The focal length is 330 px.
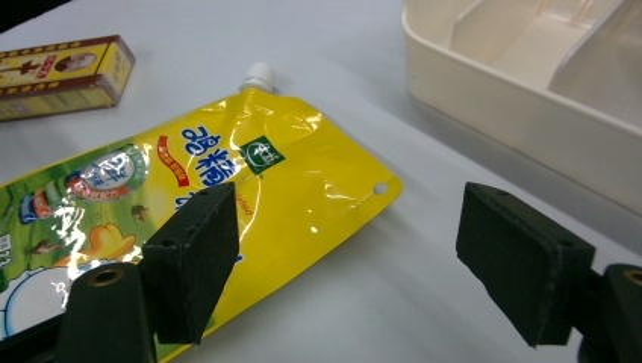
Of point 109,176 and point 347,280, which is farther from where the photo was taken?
point 109,176

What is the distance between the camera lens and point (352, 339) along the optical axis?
14.3 cm

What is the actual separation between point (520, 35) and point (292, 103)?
164mm

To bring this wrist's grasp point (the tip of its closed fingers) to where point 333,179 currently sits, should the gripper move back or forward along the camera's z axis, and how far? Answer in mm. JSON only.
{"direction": "forward", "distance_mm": 51}

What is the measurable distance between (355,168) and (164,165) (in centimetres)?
11.2

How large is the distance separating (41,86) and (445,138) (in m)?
0.282

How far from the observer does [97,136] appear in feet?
0.768

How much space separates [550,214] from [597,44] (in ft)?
0.347

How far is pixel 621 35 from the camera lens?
0.209m

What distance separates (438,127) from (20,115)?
0.306m

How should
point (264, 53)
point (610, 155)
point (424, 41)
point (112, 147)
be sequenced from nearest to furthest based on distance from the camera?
point (610, 155) < point (424, 41) < point (112, 147) < point (264, 53)

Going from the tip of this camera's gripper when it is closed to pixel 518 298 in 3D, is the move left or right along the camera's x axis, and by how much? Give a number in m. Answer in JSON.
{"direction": "right", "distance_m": 0.036}

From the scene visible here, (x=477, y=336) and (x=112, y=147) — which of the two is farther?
(x=112, y=147)

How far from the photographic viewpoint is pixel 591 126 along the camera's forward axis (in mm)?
133

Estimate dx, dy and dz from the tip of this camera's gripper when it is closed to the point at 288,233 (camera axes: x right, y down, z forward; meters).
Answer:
(-0.023, 0.018, 0.040)

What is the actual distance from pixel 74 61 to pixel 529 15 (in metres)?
0.330

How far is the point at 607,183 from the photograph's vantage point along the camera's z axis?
147mm

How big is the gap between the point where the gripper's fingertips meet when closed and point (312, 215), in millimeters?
45

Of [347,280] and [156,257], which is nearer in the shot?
[156,257]

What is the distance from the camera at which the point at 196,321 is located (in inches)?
2.68

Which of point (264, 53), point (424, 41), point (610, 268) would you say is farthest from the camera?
point (264, 53)

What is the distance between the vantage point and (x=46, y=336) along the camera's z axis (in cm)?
5.8

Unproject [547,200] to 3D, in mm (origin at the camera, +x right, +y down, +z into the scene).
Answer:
(115, 10, 165)

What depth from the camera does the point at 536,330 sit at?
69 mm

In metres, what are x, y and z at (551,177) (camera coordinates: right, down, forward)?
(0.121, -0.002, 0.171)

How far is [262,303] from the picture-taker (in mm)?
156

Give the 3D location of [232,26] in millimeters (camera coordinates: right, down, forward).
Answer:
(-77, -137, 289)
